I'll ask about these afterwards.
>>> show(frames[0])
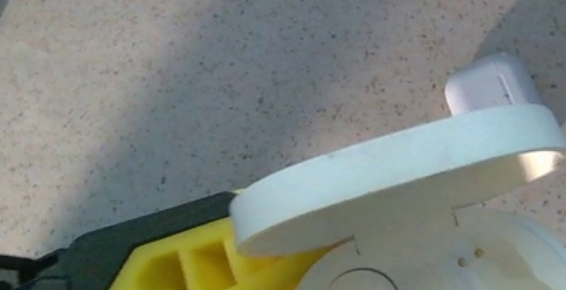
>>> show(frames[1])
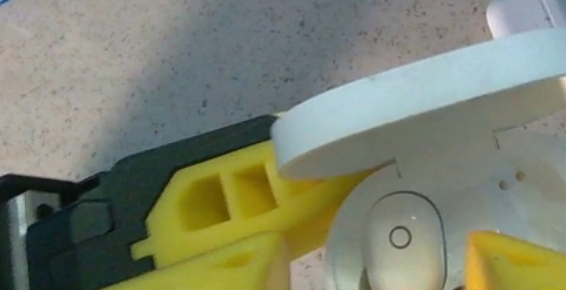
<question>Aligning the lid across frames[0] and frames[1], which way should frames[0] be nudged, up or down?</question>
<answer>up</answer>
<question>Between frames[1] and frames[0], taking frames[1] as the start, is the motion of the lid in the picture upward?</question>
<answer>no</answer>
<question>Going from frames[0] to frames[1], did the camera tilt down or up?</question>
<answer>down</answer>
